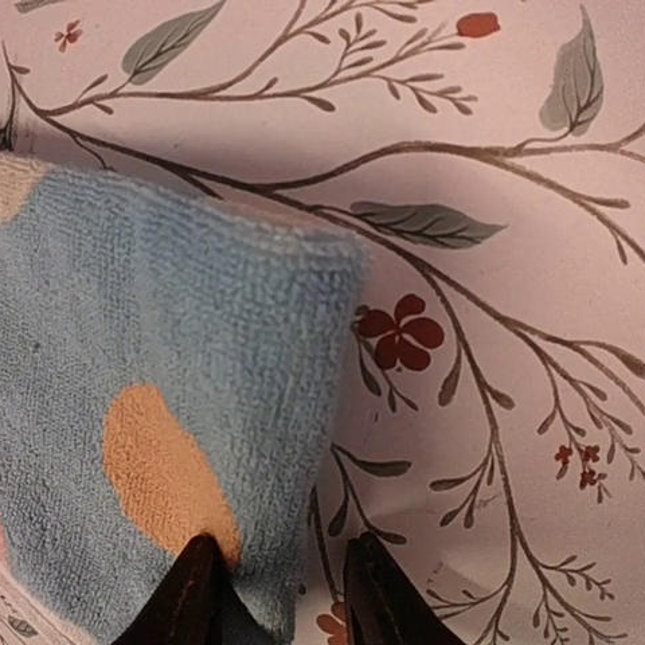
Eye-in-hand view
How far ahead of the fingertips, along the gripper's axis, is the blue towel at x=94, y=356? 2.4 cm
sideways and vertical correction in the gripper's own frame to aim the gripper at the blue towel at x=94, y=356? 4.3 cm to the left, 3.7 cm up
